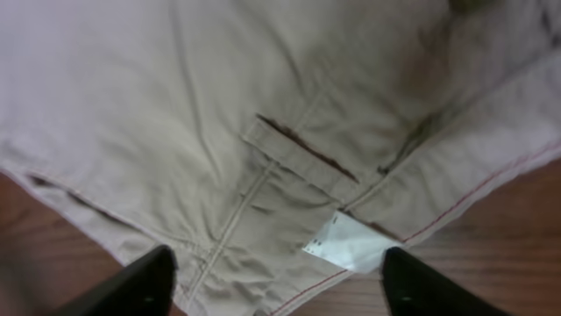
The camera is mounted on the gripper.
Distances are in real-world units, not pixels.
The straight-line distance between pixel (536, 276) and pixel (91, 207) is 11.1 in.
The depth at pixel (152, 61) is 5.8 in.
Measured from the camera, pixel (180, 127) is 6.3 in away.
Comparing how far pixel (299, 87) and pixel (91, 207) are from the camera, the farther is pixel (91, 207).
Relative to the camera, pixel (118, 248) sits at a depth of 9.1 in.
